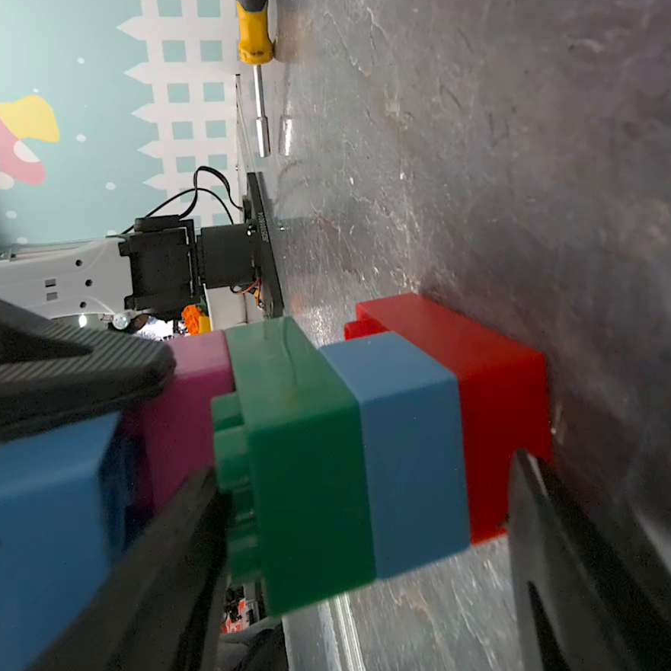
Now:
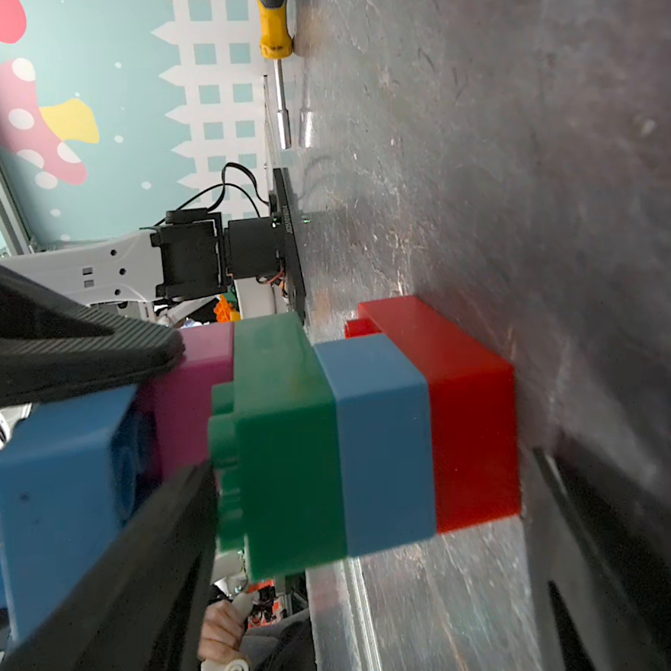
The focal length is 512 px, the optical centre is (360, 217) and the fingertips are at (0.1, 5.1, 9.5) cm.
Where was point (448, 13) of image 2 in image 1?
[483, 53]
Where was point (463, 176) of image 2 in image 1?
[498, 232]
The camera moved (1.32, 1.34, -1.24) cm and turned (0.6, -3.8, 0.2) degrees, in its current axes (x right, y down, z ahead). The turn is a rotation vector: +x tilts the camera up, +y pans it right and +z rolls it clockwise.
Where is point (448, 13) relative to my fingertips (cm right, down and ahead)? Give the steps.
Match in image 1: (483, 53)
Lens distortion: small
With the camera's turn undone = (483, 53) rotated by (-0.6, 3.8, -0.2) degrees = (518, 55)
Disparity in x = 518 - 448 = 70 px
Pixels from centre = 518 - 360 = 158 px
Depth = (focal length * move right - pixels from centre * move ahead) / disparity = (512 * 1.32 - 158 * (-1.24)) / 70 = (675.84 - (-195.92)) / 70 = 871.76 / 70 = 12.5 cm
Right of the camera ~ 2.1 cm
Down from the camera ~ -4.6 cm
From the fingertips = (right, down, depth) - fingertips = (2.1, -4.6, 12.5) - (0.1, 5.1, 9.5) = (2.0, -9.7, 3.0) cm
Is that point where the fingertips would close? no
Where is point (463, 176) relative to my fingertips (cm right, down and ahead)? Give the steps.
Match in image 1: (498, 232)
Lens distortion: small
With the camera's turn undone = (498, 232) rotated by (-0.6, 3.8, -0.2) degrees = (535, 237)
Disparity in x = 535 - 463 = 72 px
Pixels from centre = 535 - 360 = 175 px
Depth = (focal length * move right - pixels from centre * move ahead) / disparity = (512 * 1.32 - 175 * (-1.24)) / 72 = (675.84 - (-217)) / 72 = 892.84 / 72 = 12.4 cm
Right of the camera = (x - centre x) * depth / focal length = (463 - 360) * 12.4 / 512 = 2.5 cm
Down from the camera = (y - centre y) * depth / focal length = (176 - 217) * 12.4 / 512 = -1.0 cm
From the fingertips = (right, down, depth) - fingertips = (2.5, -1.0, 12.4) - (0.1, 5.1, 9.5) = (2.4, -6.1, 2.9) cm
Is that point where the fingertips would close? no
